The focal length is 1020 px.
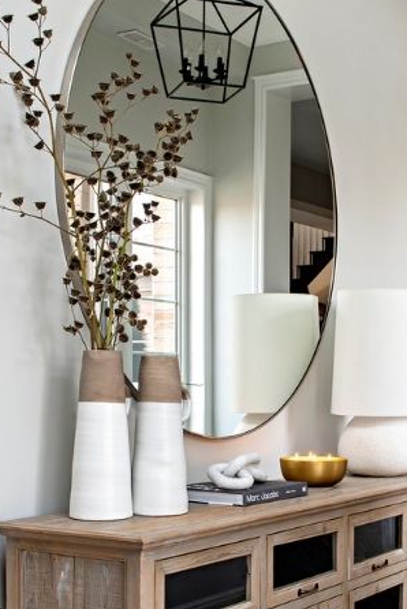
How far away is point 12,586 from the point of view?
2.27 meters

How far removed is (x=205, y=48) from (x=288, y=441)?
130cm

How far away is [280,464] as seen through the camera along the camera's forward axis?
3.19m

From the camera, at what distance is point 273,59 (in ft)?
11.1

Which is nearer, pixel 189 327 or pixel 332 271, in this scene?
pixel 189 327

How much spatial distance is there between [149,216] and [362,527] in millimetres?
1071

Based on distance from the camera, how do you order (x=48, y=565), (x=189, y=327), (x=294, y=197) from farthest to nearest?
(x=294, y=197), (x=189, y=327), (x=48, y=565)

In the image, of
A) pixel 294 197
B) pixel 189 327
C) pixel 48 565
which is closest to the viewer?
pixel 48 565

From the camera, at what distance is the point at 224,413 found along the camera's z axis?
9.98 feet

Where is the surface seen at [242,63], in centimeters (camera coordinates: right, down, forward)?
(12, -73, 324)

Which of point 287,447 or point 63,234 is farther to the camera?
point 287,447

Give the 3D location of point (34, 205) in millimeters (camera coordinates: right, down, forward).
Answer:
(-395, -228, 2481)

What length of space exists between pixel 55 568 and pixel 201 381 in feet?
2.89

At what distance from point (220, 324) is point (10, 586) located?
3.51 ft

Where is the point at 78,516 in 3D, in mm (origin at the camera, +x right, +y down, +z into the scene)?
(-283, 479, 2287)

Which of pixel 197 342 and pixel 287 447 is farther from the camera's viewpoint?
pixel 287 447

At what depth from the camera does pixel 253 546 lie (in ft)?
7.89

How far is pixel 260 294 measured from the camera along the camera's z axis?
3.23 m

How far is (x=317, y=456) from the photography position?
3057 millimetres

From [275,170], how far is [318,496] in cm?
113

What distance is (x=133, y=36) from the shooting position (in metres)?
2.81

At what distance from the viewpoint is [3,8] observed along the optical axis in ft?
8.09

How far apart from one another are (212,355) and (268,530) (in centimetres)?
68
